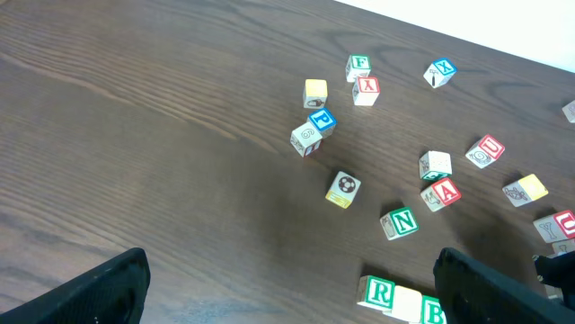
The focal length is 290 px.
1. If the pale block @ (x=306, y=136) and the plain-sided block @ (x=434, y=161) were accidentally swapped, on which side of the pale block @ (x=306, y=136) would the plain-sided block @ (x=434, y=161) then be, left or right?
Left.
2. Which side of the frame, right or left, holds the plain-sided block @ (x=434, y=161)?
Right.
